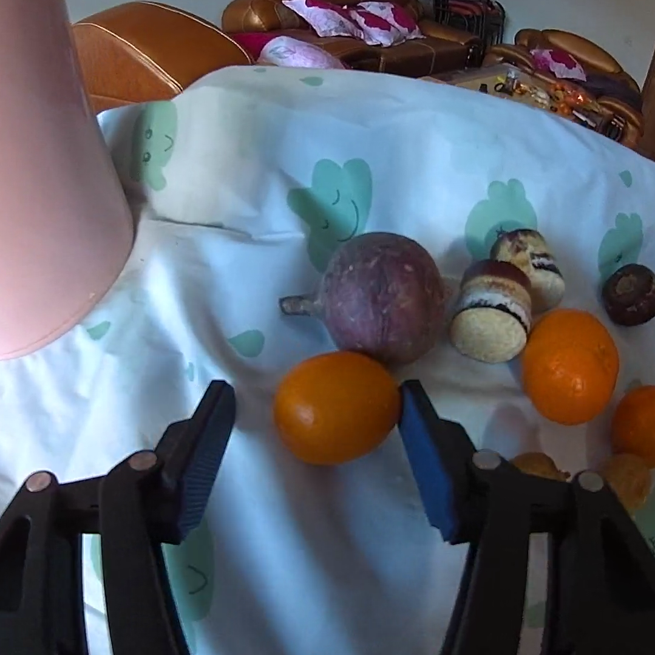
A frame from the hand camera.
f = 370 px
Question: Viewing this photo upside down, on which side of the dark fruit seen at [632, 292] does the orange seen at [335, 404] appear: left or right?
Answer: right

Question: Scanning the photo from right to left, which object comes up first: the dark fruit seen at [632, 292] or the purple fruit seen at [379, 300]?
Answer: the dark fruit

